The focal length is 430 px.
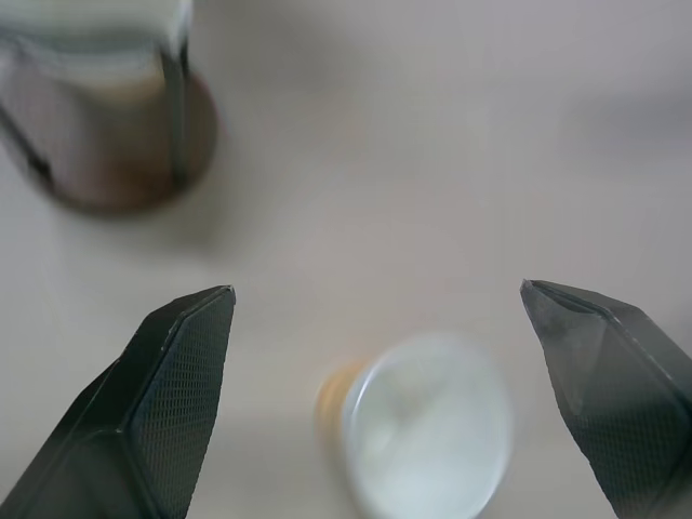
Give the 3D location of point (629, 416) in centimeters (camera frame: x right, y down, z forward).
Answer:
(4.5, 2.4, 6.7)

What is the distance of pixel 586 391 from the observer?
0.254 ft

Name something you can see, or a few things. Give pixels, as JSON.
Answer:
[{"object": "upright paper cup", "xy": [423, 431]}]

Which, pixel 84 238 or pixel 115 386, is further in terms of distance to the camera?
pixel 84 238

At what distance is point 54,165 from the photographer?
0.215 meters

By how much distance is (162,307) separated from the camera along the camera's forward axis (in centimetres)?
7.8

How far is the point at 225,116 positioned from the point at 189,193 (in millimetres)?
53

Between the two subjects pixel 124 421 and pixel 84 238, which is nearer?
pixel 124 421

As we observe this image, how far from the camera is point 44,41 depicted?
127 mm

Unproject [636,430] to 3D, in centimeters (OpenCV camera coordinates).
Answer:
(4.5, 2.6, 6.6)

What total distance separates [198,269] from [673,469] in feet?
0.710

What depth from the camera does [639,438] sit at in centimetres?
6.5

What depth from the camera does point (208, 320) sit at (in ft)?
0.278

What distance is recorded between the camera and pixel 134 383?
61 millimetres

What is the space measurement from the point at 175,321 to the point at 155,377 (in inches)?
0.47

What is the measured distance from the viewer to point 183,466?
7.0cm

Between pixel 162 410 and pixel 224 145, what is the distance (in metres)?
0.213

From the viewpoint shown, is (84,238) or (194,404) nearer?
(194,404)
